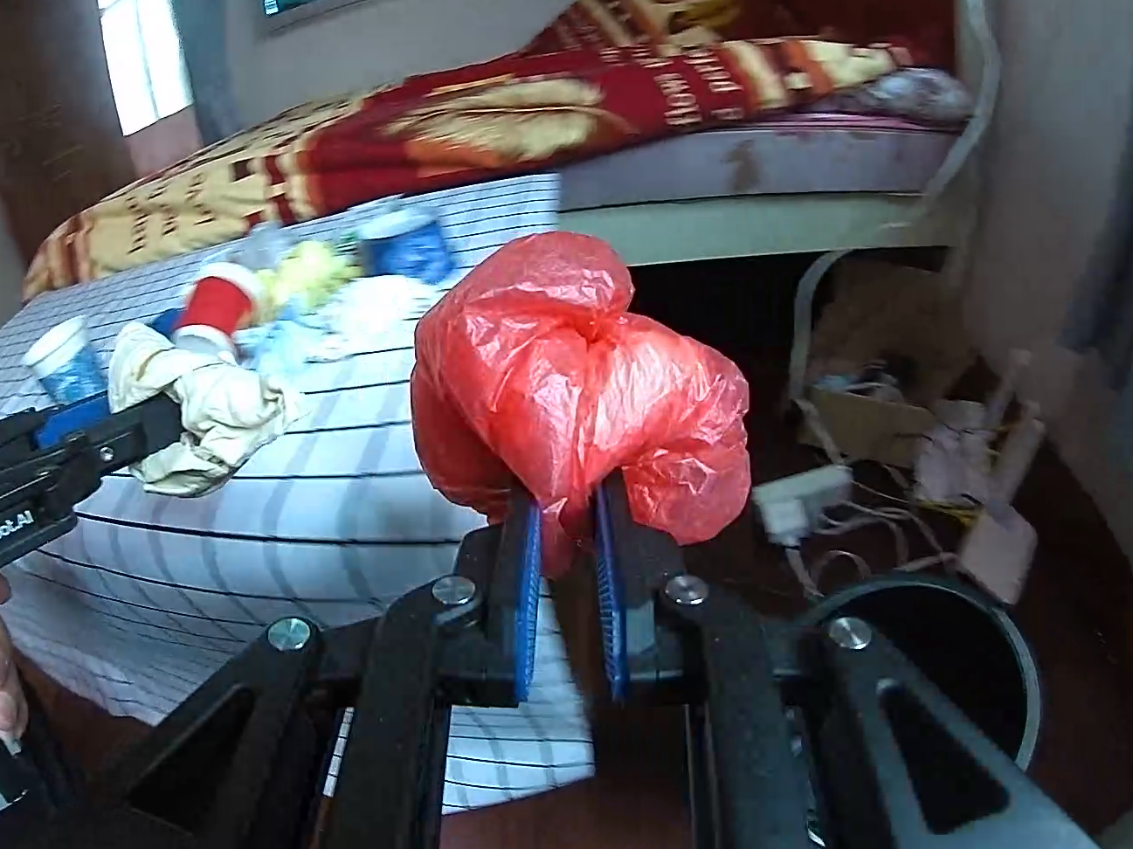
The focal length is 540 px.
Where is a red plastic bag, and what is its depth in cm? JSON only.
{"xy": [583, 392], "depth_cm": 10.9}
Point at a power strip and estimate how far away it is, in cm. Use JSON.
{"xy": [802, 497], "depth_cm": 64.0}
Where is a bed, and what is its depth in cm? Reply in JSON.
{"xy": [645, 113], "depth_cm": 64.5}
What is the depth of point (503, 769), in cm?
38.5
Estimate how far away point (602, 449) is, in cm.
10.7
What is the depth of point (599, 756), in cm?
44.8
